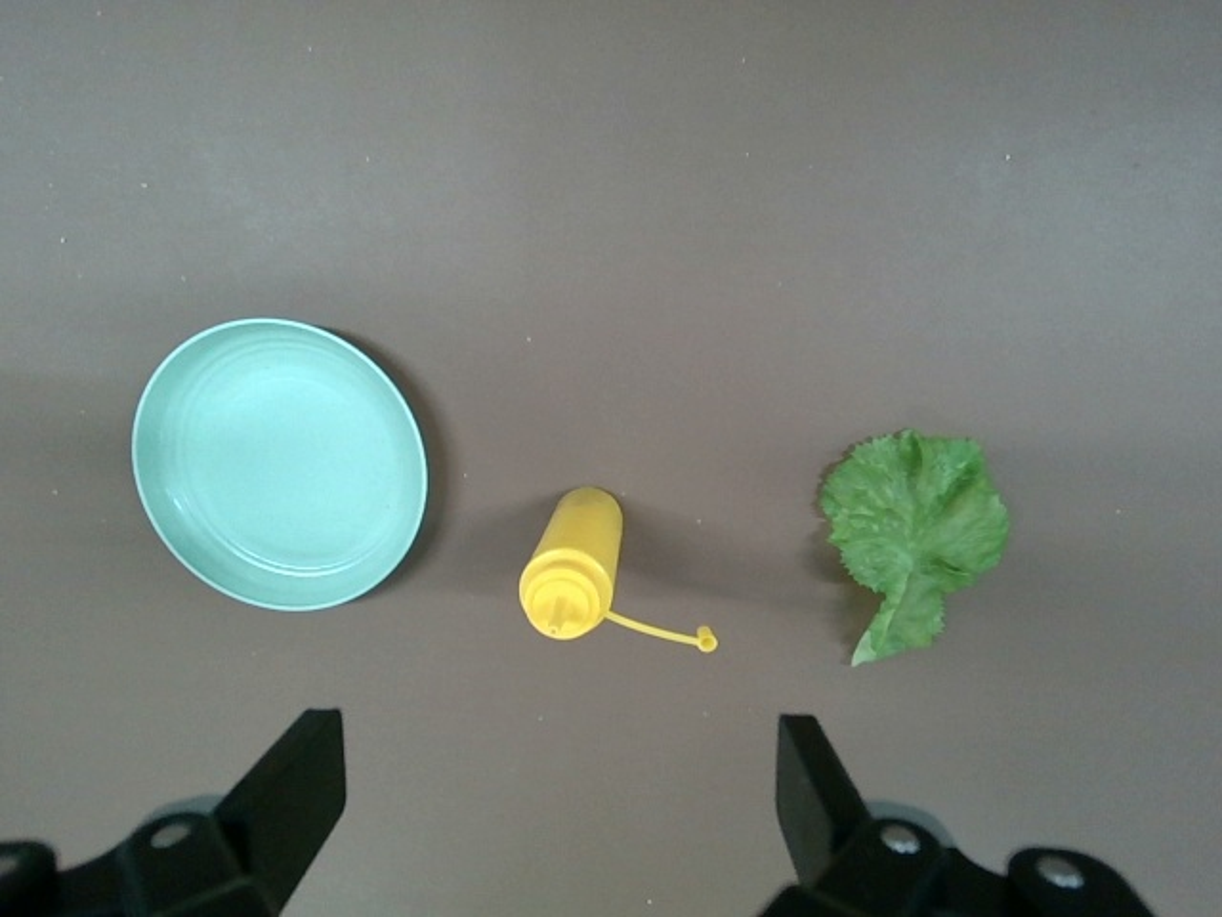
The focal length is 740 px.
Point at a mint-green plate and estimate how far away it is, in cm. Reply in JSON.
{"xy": [277, 449], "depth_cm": 50.3}
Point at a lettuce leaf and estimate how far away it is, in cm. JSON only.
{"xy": [913, 511], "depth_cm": 48.7}
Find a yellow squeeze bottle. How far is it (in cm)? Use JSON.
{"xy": [566, 587], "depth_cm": 36.1}
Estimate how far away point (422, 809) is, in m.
0.568
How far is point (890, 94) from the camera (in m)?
0.441
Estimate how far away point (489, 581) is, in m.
0.523
